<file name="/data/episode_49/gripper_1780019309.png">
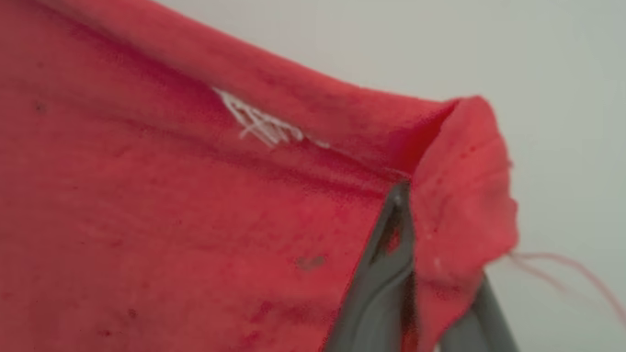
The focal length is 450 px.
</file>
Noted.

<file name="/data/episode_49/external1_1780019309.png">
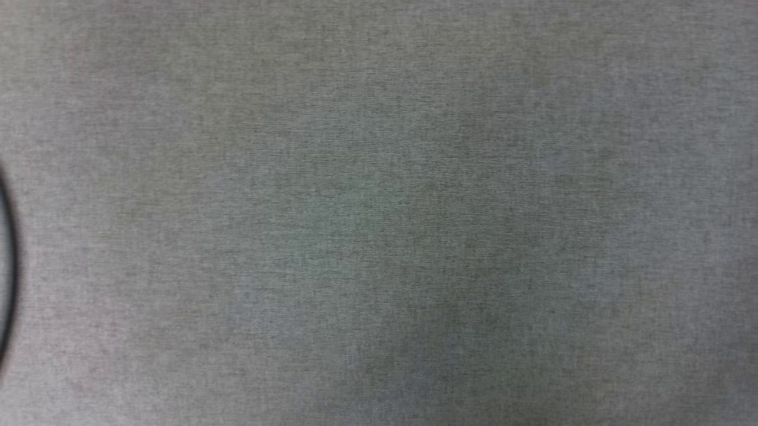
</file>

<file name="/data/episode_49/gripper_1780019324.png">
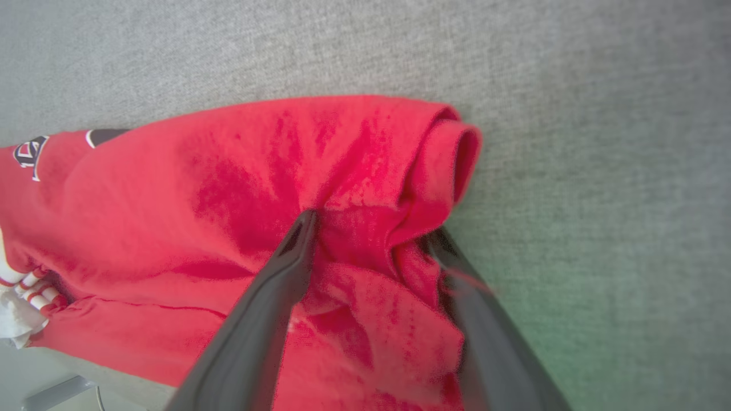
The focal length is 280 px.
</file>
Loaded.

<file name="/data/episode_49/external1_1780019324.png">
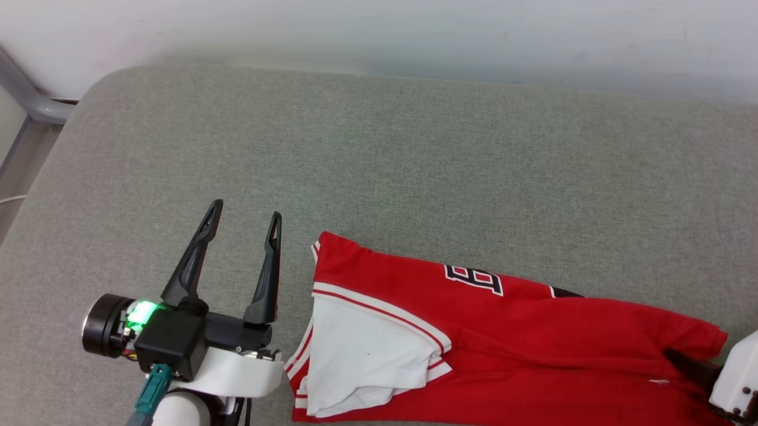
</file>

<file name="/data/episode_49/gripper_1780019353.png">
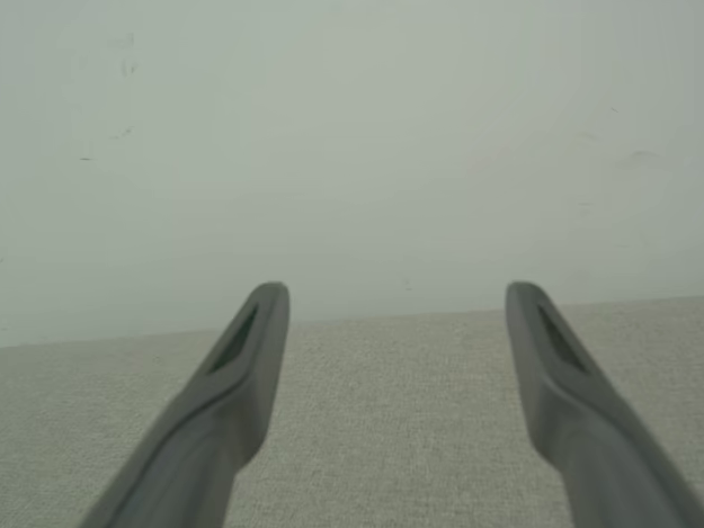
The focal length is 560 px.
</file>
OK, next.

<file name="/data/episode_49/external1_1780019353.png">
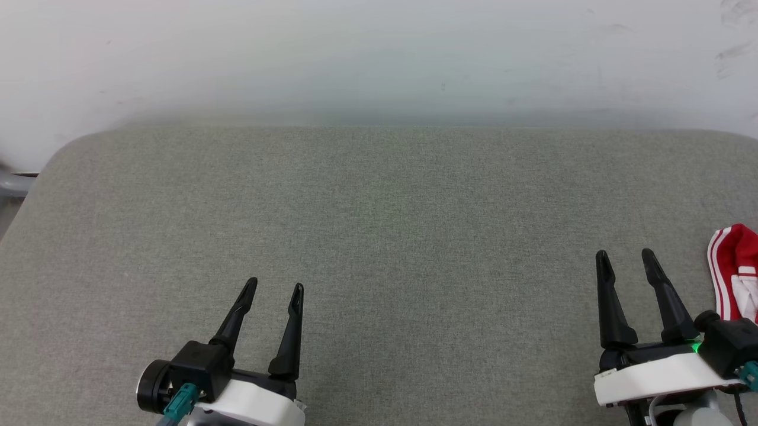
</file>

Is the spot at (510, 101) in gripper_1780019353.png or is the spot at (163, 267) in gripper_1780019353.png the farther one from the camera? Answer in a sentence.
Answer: Of the spot at (510, 101) in gripper_1780019353.png and the spot at (163, 267) in gripper_1780019353.png, the more remote from the camera is the spot at (163, 267) in gripper_1780019353.png.
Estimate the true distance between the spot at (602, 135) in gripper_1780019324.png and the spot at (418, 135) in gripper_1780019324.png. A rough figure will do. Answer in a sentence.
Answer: The vector from the spot at (602, 135) in gripper_1780019324.png to the spot at (418, 135) in gripper_1780019324.png has a length of 2 inches.
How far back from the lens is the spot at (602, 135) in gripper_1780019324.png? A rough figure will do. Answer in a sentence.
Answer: Measured from the camera, the spot at (602, 135) in gripper_1780019324.png is 3 inches away.
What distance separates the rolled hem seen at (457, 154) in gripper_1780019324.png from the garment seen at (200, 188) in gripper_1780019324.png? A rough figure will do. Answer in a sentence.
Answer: Measured in 3D, the distance from the rolled hem seen at (457, 154) in gripper_1780019324.png to the garment seen at (200, 188) in gripper_1780019324.png is 4 inches.
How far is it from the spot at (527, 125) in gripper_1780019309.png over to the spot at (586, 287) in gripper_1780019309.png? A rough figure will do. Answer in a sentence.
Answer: From the spot at (527, 125) in gripper_1780019309.png to the spot at (586, 287) in gripper_1780019309.png it is 4 inches.
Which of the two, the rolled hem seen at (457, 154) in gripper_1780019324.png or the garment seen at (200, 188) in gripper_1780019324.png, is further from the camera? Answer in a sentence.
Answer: Comparing the garment seen at (200, 188) in gripper_1780019324.png and the rolled hem seen at (457, 154) in gripper_1780019324.png, the more distant object is the garment.
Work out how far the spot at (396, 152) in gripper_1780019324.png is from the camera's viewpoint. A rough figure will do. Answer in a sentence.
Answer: Seen from the camera, the spot at (396, 152) in gripper_1780019324.png lies at a depth of 3 inches.
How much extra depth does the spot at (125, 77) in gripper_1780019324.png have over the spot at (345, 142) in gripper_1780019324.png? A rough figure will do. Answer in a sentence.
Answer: Along the viewing axis, the spot at (125, 77) in gripper_1780019324.png lies beyond the spot at (345, 142) in gripper_1780019324.png by 2 inches.
